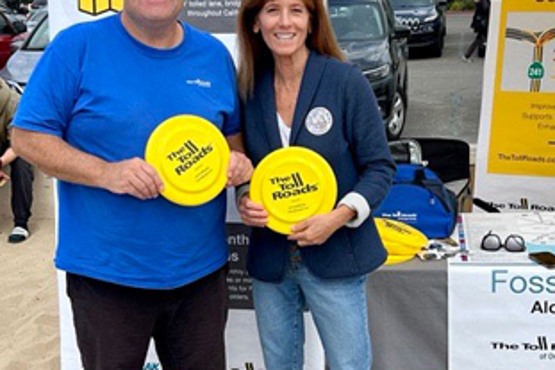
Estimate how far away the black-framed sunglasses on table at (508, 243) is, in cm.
305.1
